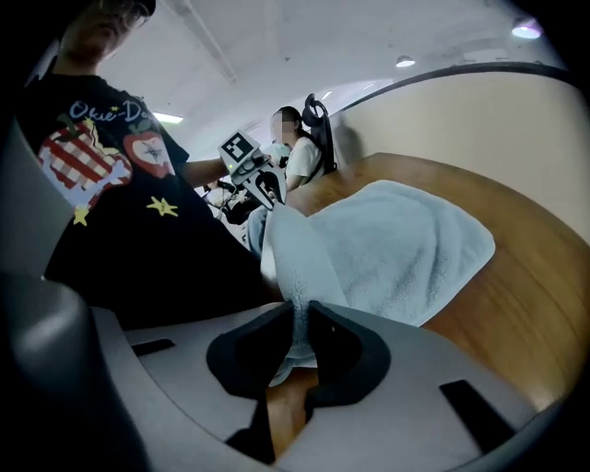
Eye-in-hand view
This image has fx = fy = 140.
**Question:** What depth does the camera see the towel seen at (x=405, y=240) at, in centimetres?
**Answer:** Approximately 18.2 centimetres.

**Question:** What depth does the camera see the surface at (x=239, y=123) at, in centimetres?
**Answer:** Approximately 313.5 centimetres.

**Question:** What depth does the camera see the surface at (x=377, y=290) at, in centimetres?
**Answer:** Approximately 15.0 centimetres.

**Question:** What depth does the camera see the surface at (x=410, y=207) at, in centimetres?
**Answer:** Approximately 22.3 centimetres.

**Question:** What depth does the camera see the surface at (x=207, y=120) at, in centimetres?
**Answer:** Approximately 279.4 centimetres.

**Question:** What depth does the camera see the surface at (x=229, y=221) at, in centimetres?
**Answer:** Approximately 191.4 centimetres.

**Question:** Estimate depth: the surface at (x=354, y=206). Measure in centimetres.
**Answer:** It's about 30.2 centimetres away.

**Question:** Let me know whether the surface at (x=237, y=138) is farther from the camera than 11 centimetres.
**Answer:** Yes

